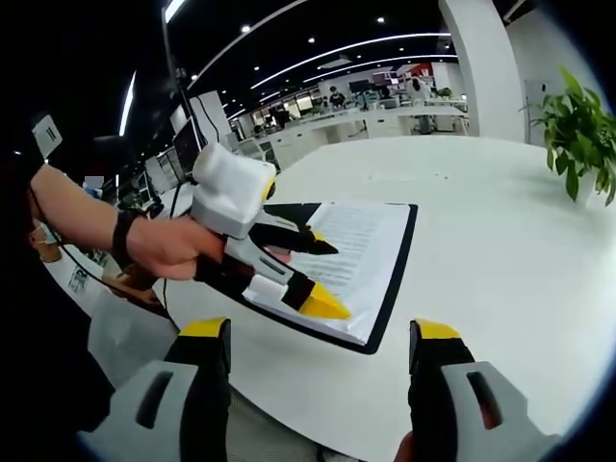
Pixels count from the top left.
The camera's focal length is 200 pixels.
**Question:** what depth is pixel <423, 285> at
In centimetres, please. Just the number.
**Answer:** 24.4

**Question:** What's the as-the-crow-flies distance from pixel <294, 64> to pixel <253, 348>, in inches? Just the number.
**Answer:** 230.3

